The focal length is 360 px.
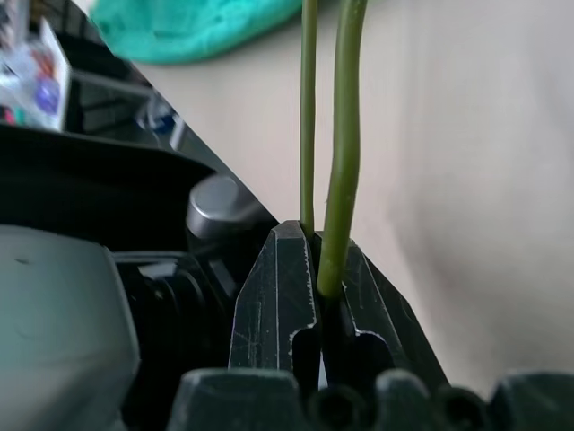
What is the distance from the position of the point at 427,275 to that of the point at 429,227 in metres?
0.016

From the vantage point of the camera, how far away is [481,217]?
10.6cm

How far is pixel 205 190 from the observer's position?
0.376 meters

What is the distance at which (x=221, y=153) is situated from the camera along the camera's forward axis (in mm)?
195

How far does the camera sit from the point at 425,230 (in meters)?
0.118

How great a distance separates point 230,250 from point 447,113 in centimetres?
27.1

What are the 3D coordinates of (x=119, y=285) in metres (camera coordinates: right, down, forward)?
(-0.119, 0.052, 0.258)

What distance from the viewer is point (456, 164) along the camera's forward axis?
0.371 ft

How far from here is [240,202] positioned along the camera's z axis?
0.366 meters

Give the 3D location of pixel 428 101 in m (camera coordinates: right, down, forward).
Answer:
(0.049, -0.038, 0.120)

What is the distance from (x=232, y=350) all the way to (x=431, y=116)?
0.101 m

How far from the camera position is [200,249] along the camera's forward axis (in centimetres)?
36.7

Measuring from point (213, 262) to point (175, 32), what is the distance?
0.206 metres

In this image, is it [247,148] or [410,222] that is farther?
[247,148]

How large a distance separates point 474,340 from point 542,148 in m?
0.057

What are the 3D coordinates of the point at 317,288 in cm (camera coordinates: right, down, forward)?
(0.6, 1.4, 6.6)

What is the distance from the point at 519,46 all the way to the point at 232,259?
0.950 ft

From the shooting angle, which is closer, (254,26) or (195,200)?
(254,26)

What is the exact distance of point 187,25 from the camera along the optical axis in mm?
219

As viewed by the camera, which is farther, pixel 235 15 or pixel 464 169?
pixel 235 15

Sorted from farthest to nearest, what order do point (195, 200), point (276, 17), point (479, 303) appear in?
point (195, 200) > point (276, 17) > point (479, 303)

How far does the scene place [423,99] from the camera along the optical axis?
0.121 metres

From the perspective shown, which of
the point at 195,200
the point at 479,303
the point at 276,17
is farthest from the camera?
the point at 195,200
